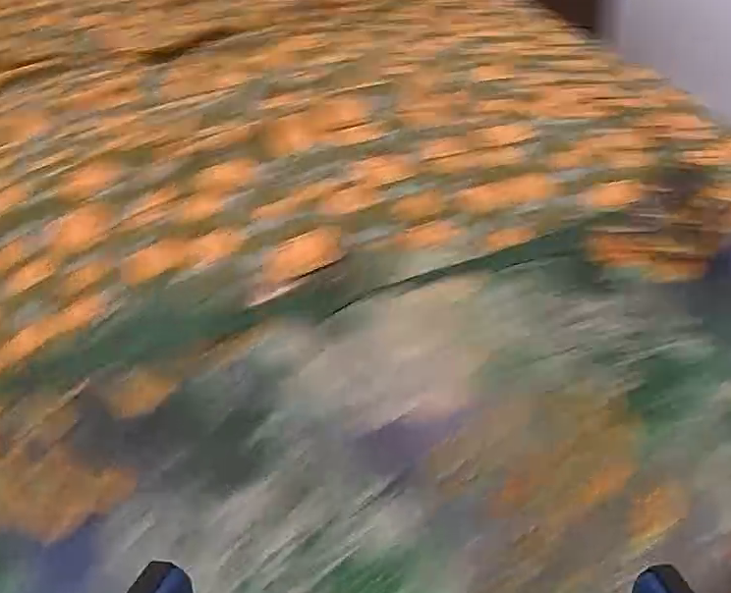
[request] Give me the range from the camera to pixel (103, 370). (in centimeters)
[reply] 30.5
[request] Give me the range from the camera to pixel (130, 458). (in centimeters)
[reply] 26.0
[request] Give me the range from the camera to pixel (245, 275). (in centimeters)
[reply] 44.4
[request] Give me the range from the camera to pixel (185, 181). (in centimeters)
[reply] 54.8
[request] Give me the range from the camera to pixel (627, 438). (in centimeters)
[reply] 26.2
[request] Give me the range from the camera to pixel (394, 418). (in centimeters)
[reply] 27.1
